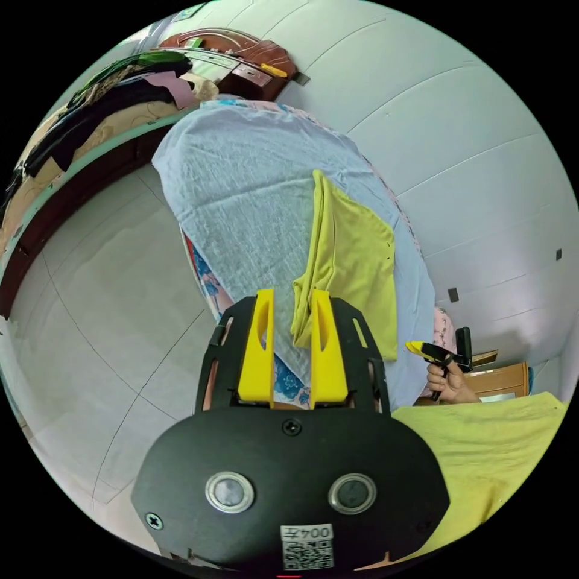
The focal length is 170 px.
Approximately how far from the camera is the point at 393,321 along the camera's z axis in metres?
0.451

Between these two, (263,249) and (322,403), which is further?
(263,249)

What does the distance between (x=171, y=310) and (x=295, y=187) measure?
3.159 feet

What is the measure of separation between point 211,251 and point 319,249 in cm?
17.4

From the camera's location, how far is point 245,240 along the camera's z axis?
0.243 metres

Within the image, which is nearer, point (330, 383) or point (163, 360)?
point (330, 383)

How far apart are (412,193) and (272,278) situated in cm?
145.7

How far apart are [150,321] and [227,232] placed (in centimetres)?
96.1

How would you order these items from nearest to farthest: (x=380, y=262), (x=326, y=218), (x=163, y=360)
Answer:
(x=326, y=218) → (x=380, y=262) → (x=163, y=360)

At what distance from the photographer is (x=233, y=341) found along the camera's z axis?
0.266 ft

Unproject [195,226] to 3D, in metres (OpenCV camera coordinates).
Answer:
(-0.129, -0.092, 0.196)

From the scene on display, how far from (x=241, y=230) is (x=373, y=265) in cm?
36.1

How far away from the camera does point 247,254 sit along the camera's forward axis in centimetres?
23.9

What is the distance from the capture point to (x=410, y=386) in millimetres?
481

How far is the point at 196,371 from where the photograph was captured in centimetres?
88.4

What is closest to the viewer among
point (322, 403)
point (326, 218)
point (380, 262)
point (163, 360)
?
point (322, 403)

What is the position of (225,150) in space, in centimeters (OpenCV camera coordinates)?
(-13.4, -29.2, 25.4)

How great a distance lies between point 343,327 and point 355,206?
1.586 ft

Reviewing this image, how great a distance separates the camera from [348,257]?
0.369 meters

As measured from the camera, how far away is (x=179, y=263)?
0.947 meters

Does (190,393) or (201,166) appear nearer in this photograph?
(201,166)

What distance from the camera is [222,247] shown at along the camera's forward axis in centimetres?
21.7

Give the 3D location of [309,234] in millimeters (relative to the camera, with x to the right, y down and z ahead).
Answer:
(34, -121, 327)
